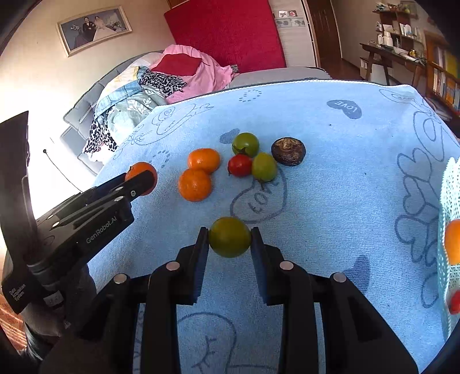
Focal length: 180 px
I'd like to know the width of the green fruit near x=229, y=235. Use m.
Roughly 0.028 metres.
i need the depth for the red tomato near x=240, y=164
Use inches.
The depth is 7.8 inches.
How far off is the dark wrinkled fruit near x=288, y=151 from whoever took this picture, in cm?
Looks like 18.8 centimetres.
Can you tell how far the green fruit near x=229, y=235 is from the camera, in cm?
Close to 11.0 centimetres.
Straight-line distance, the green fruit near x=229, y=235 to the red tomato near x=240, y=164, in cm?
Just about 10.6 centimetres.
